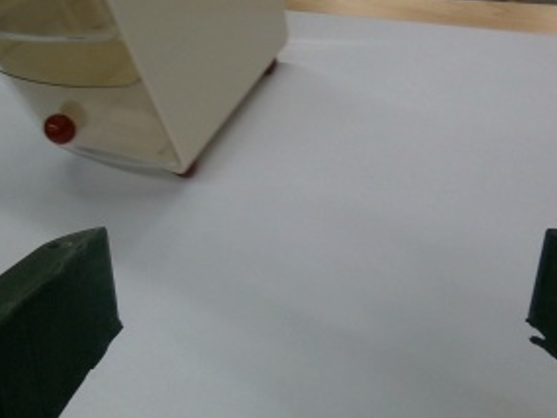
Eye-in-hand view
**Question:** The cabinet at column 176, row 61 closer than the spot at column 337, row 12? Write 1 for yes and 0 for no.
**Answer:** 1

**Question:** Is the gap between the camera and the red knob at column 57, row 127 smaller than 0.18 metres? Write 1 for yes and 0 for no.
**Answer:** 0

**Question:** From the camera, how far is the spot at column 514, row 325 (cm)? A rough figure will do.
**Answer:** Roughly 18 centimetres.

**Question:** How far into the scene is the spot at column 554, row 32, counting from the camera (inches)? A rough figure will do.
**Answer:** Its depth is about 12 inches.

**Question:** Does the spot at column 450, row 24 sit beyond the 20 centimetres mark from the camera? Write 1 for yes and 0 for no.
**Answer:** 1

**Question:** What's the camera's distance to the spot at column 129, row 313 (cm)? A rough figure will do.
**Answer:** That's 22 centimetres.

